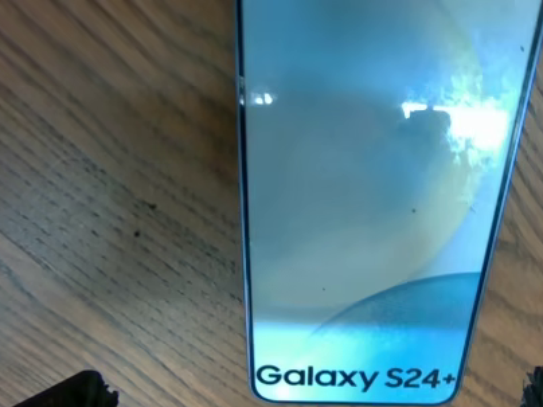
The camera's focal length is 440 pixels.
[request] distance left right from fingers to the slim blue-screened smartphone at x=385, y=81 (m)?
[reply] 0.016 m right
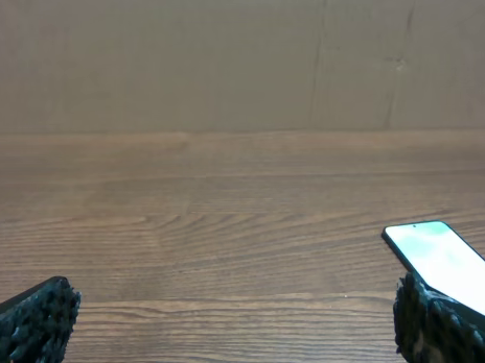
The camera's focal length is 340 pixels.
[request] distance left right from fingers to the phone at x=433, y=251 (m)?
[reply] 0.193 m right
